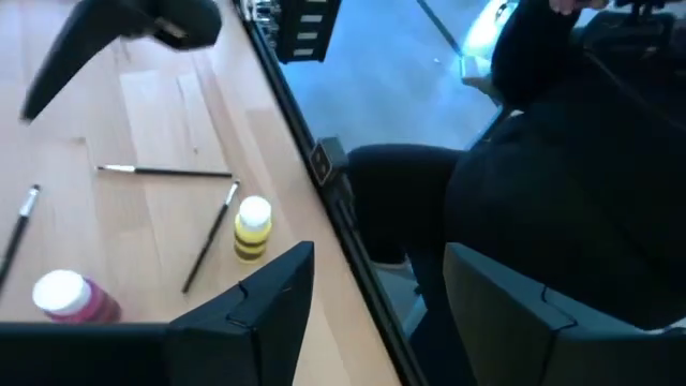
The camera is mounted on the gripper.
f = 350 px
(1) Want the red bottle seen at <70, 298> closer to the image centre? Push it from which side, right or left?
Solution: left
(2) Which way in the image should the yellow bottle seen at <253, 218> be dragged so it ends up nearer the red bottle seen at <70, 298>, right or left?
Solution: left
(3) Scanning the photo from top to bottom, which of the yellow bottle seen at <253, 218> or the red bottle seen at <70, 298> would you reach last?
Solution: the red bottle
